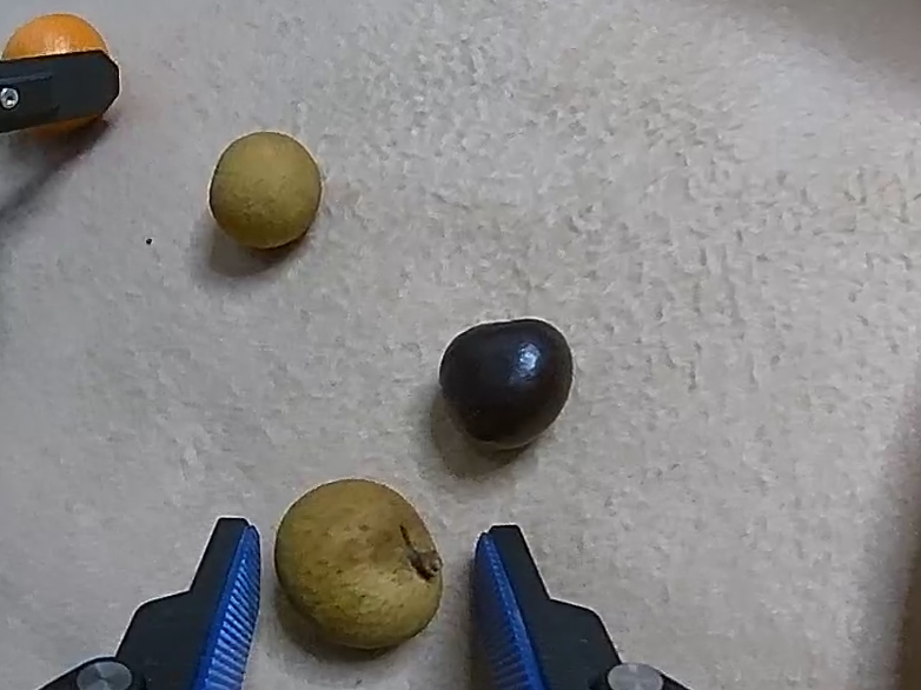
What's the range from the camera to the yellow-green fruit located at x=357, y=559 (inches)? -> Around 4.4 inches.
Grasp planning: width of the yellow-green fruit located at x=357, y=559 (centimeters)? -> roughly 2.5 centimeters
